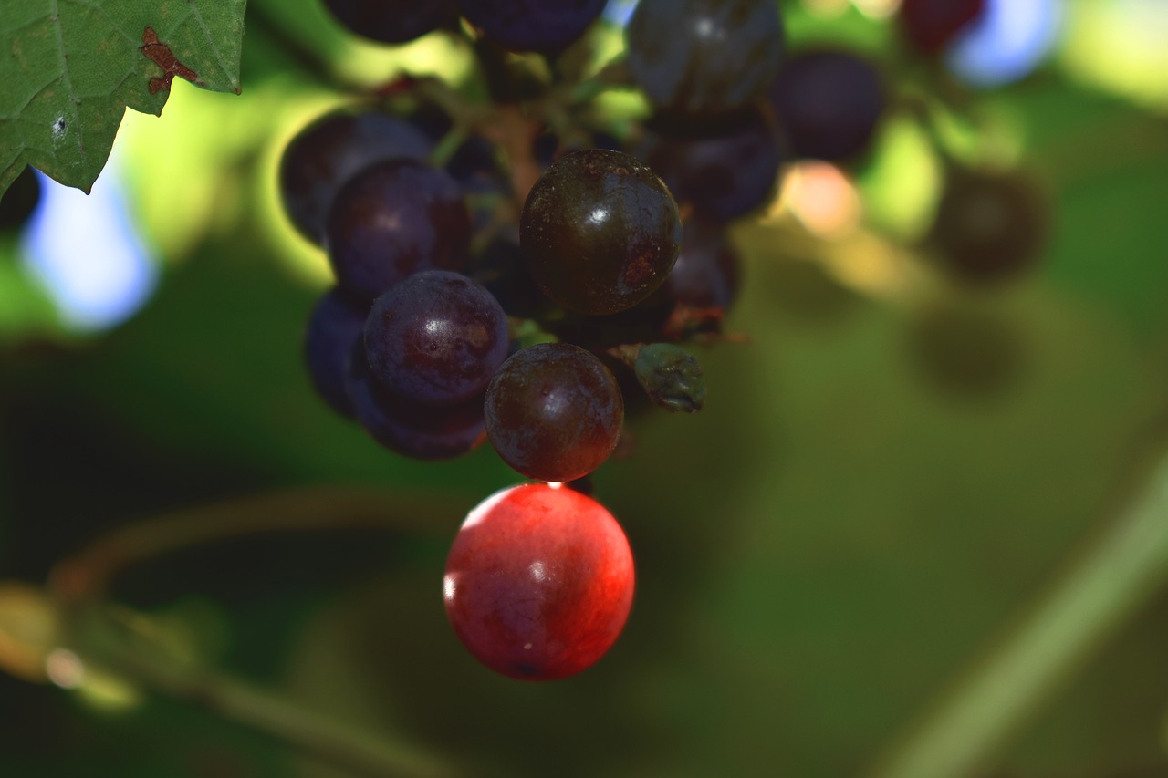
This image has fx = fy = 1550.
(1) Is the camera more than 0.1 meters away from the grape near (538, 582)?
Solution: Yes
(2) Is the camera more than 0.3 meters away from the dark purple grape near (599, 232)?
Solution: No
(3) Is the camera more than 0.3 meters away from pixel (42, 144)?
Solution: No
(4) Is the camera more than 0.2 meters away from pixel (381, 194)?
Solution: No
(5) Is the camera more than 0.3 meters away from pixel (612, 594)?
Solution: No
